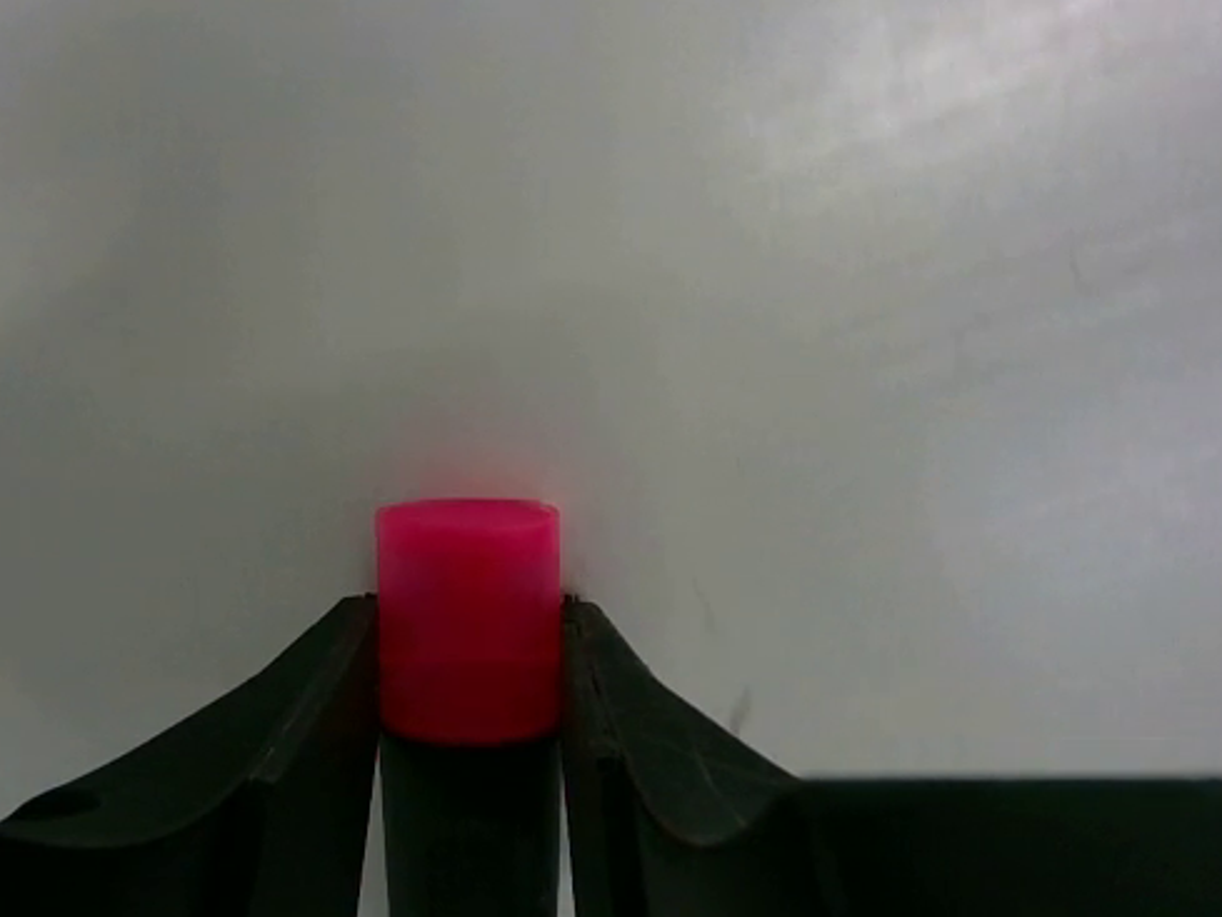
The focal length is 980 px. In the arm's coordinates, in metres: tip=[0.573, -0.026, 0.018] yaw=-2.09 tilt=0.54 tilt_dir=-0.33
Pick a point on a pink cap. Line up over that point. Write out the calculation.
Pink cap: pixel (468, 570)
Where the gripper would land: (464, 619)
Error right in the image ≈ 0.005 m
Error up in the image ≈ 0.018 m
Image right, in the arm's axes = (cos(yaw), sin(yaw)) = (cos(-2.09), sin(-2.09)) = (-0.496, -0.868)
Image up, in the arm's axes = (-sin(yaw), cos(yaw)) = (0.868, -0.496)
Move = error right × image right + error up × image up = 0.005 × (-0.496, -0.868) + 0.018 × (0.868, -0.496) = (0.013, -0.013) m
Target = tip + move = (0.573, -0.026) + (0.013, -0.013) = (0.586, -0.039) m
Distance to move = √(0.013² + (-0.013)²) = 0.018 m
Lined up before the move (within 0.02 m)? 0.018 < 0.02, so yes
